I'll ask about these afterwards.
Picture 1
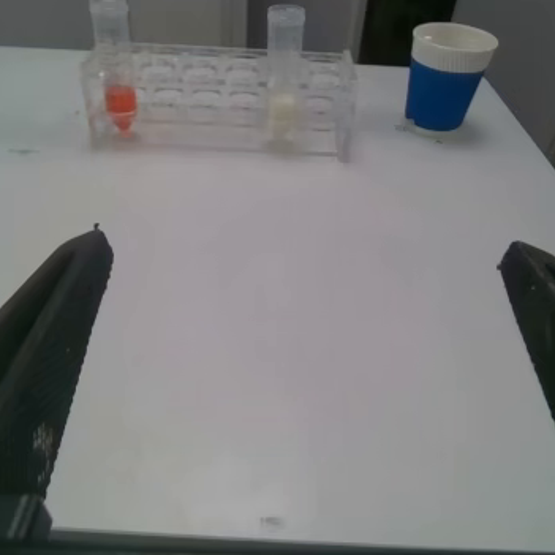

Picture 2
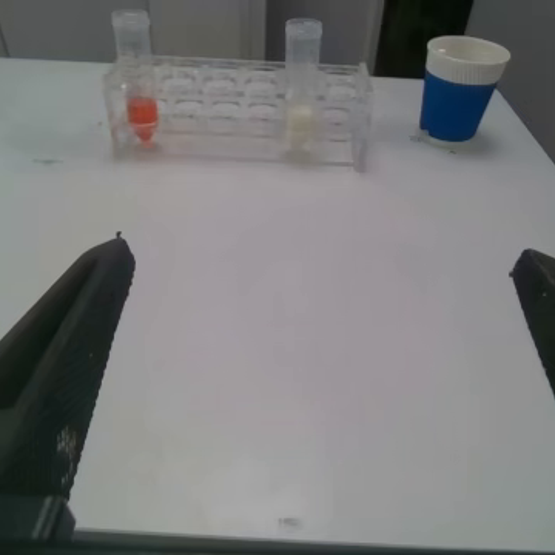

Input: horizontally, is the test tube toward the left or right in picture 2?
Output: left
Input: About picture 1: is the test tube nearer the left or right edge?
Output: left
